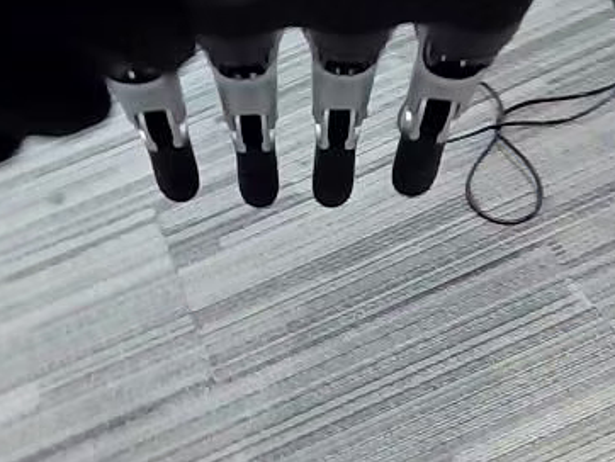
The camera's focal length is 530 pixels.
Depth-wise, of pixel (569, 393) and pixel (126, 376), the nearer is pixel (569, 393).
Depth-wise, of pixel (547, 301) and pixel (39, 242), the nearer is pixel (547, 301).
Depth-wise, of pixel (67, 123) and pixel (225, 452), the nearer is pixel (67, 123).
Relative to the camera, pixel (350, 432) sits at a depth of 23 inches.
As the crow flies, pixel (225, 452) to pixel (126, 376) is 7 inches.
